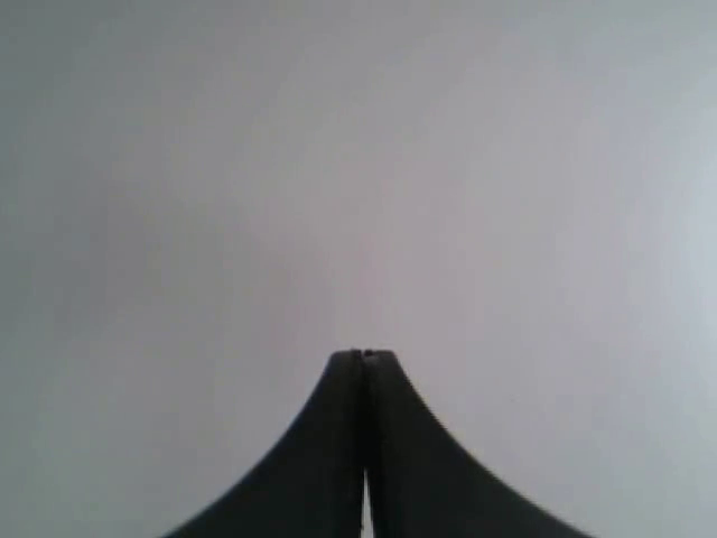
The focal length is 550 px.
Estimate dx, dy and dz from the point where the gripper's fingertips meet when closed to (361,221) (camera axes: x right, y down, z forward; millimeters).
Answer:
(2, -50, 310)

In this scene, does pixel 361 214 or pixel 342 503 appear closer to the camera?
pixel 342 503

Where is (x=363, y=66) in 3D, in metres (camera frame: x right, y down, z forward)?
(0.006, -0.145, 0.451)

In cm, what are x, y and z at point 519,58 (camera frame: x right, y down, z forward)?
(13.6, -15.5, 46.3)

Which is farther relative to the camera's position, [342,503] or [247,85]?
[247,85]

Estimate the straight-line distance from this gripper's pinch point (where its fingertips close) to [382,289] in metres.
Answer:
0.303

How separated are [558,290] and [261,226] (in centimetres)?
23.7

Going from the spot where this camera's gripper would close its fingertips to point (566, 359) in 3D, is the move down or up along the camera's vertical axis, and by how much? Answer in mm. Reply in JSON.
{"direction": "down", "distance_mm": 56}

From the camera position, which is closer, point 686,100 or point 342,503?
point 342,503

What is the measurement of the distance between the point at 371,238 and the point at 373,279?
0.106ft

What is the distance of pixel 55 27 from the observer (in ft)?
1.423

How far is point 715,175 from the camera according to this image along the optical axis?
461 mm

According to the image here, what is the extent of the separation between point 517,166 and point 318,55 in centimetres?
18.4

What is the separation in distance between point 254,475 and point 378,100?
40.4cm

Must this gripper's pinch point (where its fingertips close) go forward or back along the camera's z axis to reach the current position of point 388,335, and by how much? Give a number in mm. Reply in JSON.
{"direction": "forward", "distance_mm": 297}

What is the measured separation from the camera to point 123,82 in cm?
43.2

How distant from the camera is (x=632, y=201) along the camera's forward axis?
0.451m

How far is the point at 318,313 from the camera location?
0.415 meters

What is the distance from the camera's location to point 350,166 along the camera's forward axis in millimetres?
436

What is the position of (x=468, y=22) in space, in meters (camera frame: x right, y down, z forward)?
(0.094, -0.185, 0.465)

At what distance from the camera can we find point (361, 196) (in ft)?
1.420

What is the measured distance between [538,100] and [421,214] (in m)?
0.139

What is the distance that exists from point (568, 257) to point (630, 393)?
113mm

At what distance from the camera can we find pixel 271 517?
0.203 feet

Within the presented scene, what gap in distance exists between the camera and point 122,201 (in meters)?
0.417
